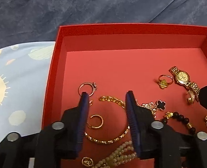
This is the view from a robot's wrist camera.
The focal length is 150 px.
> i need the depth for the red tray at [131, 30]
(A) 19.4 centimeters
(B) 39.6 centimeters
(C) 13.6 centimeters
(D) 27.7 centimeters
(A) 19.4 centimeters
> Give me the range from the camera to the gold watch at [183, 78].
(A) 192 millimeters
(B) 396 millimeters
(A) 192 millimeters
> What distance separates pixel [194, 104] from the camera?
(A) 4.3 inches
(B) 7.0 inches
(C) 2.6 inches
(B) 7.0 inches
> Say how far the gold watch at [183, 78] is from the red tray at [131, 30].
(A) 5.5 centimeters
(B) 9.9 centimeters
(B) 9.9 centimeters
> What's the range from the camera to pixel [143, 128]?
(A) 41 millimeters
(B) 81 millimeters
(B) 81 millimeters
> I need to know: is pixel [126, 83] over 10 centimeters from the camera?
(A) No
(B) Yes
(B) Yes
